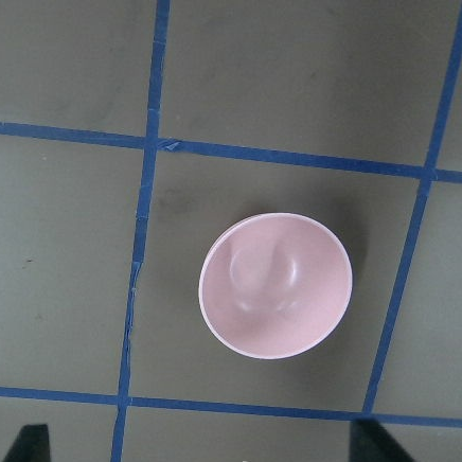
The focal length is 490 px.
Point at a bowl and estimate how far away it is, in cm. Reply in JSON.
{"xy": [277, 280], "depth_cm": 43.1}
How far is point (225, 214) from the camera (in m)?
0.418
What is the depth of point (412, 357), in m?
0.462
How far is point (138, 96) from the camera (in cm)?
38.7
